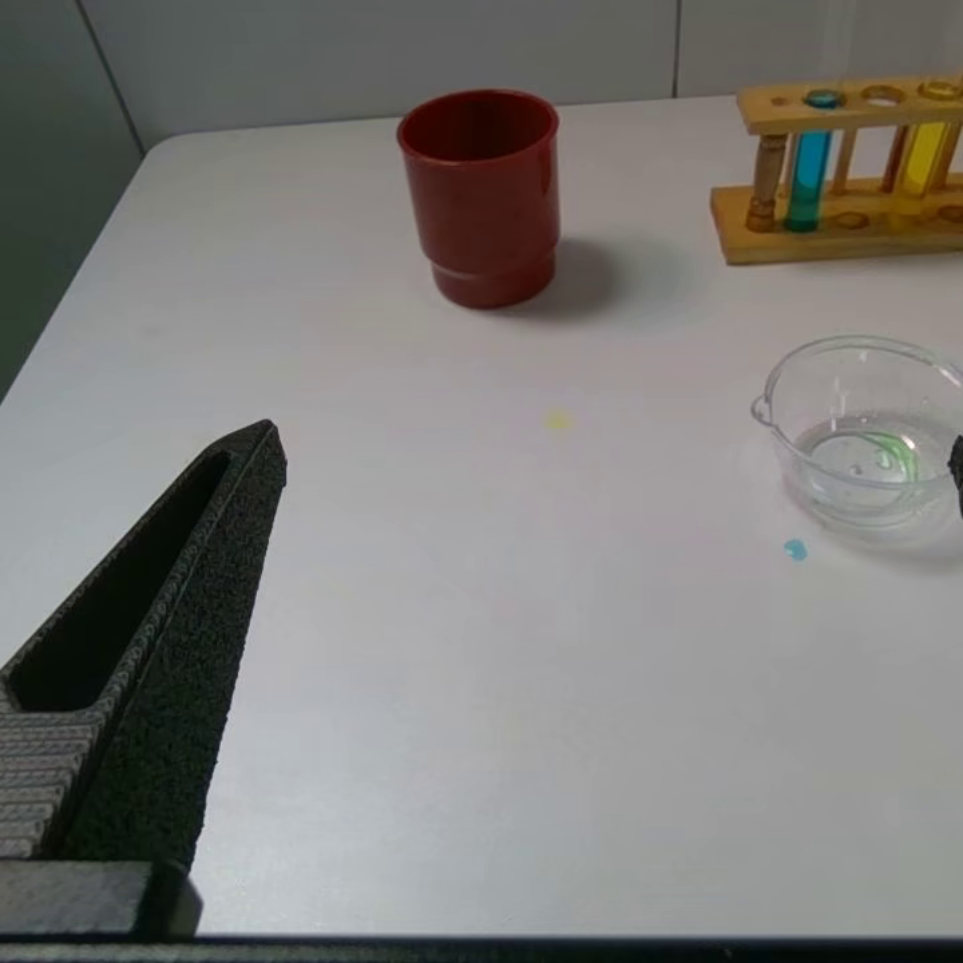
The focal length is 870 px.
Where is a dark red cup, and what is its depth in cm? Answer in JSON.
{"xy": [476, 135], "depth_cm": 46.0}
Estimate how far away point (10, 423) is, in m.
0.43
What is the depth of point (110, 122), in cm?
64.6
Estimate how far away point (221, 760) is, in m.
0.31
